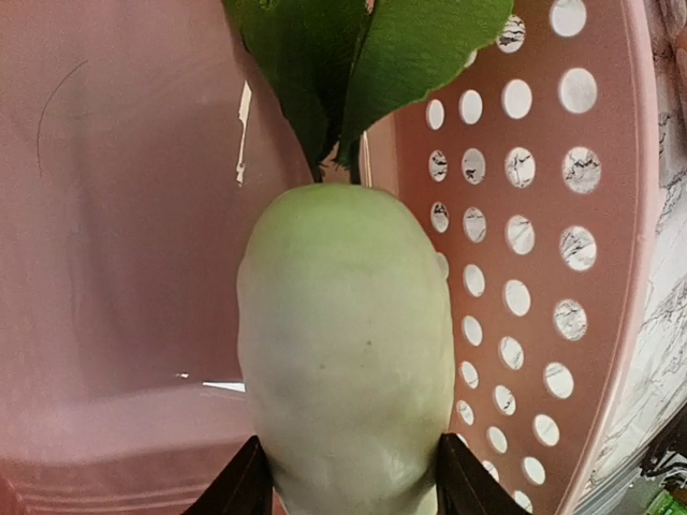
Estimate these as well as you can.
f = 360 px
<question>At what distance from the camera does pixel x=132, y=368 appear? Roughly is fine.</question>
<answer>Roughly 102 mm.</answer>
<question>Which of pixel x=63, y=446 or pixel x=666, y=311 is the shorter distance from the camera?</question>
<answer>That would be pixel x=63, y=446.</answer>
<question>From this vantage point, how far off is pixel x=295, y=402? Roughly is fine.</question>
<answer>That's 71 mm.</answer>
<question>If I'm looking through this camera, how far away is pixel x=66, y=280? Roughly is fine.</question>
<answer>Roughly 88 mm.</answer>
<question>distance pixel x=452, y=177 and pixel x=666, y=311
Roughly is fine.</question>
<answer>approx 286 mm</answer>
